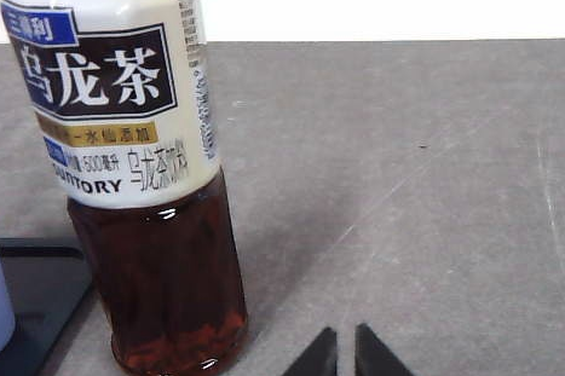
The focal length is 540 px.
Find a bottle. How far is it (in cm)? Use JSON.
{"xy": [101, 10], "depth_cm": 15.9}
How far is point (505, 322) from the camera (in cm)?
28.3
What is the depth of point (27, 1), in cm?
15.8
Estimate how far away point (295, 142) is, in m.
0.45
